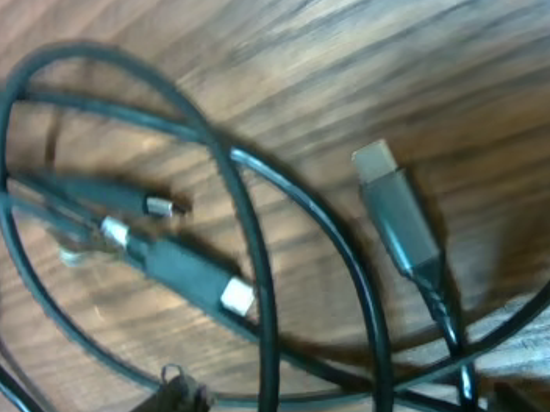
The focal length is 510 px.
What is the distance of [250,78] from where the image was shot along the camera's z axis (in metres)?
0.118

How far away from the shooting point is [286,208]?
123mm

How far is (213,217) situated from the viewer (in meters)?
0.132

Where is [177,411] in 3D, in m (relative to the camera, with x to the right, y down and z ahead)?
(-0.015, 0.032, 0.081)

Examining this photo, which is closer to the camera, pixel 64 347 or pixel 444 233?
pixel 444 233

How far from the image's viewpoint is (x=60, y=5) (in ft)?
0.437

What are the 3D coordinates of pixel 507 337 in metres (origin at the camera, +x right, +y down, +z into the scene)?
(0.052, 0.030, 0.108)

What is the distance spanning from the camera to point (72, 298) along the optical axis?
16.1 cm

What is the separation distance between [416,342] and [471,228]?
32 mm

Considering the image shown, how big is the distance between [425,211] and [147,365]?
97 mm

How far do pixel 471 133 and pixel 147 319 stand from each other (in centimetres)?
10.3

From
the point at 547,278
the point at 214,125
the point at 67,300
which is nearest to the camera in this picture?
the point at 547,278

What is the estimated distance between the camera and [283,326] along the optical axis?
13.3 centimetres

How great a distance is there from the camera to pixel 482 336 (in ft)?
0.365

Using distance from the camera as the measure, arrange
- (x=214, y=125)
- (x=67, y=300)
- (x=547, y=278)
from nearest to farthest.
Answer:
(x=547, y=278)
(x=214, y=125)
(x=67, y=300)

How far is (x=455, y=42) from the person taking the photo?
9.7cm

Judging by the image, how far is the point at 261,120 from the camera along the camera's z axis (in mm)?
120

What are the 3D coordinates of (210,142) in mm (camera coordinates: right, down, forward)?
(-15, -15, 125)

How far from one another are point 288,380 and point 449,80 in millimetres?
88

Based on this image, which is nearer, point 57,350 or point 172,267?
point 172,267

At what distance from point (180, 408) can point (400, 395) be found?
0.064 metres

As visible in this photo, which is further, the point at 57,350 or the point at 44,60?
the point at 57,350

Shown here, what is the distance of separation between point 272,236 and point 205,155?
0.026 metres
